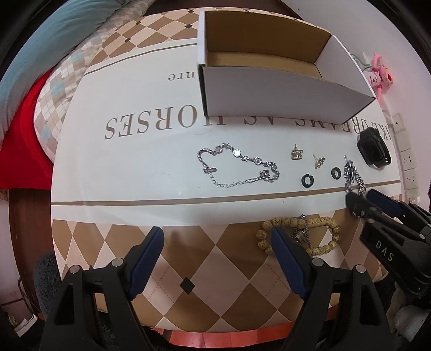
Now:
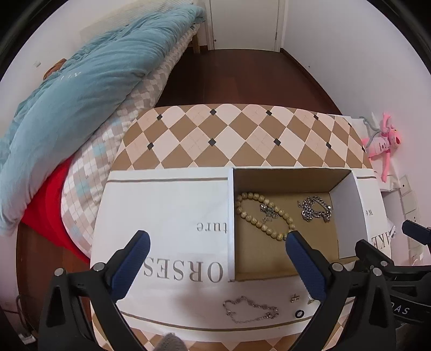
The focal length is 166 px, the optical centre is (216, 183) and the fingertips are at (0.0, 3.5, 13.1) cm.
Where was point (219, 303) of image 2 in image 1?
[193, 155]
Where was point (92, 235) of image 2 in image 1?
[61, 128]
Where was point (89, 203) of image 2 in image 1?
[62, 100]
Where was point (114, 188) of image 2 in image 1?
[89, 77]
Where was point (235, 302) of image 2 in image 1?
[214, 152]
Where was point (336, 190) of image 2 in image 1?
[322, 56]
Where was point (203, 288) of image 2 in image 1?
[172, 136]
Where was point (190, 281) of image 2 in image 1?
[157, 130]
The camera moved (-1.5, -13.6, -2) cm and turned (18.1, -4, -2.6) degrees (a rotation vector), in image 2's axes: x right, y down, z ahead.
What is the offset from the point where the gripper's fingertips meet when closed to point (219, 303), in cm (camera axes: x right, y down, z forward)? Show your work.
Match in image 1: (193, 155)
Lens distortion: too large to triangulate
Depth ≈ 17.7 cm
Right of the camera ≈ 0.4 cm
Down from the camera ≈ 15.8 cm
Offset = (right, down, depth) - fingertips = (0.4, 15.8, 17.7) - (0.0, 3.5, 13.1) = (0.4, 12.3, 4.6) cm
If I closed now, would that point be between the fingertips? no
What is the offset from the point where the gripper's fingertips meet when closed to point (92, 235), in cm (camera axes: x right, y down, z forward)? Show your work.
Match in image 1: (61, 128)
Lens distortion: too large to triangulate
Depth ≈ 23.1 cm
Right of the camera ≈ -22.9 cm
Down from the camera ≈ 9.5 cm
Offset = (right, down, depth) - fingertips = (-22.9, 9.5, 23.1) - (0.0, 3.5, 13.1) = (-22.9, 6.0, 10.0) cm
If I closed now, would that point be between the fingertips? no
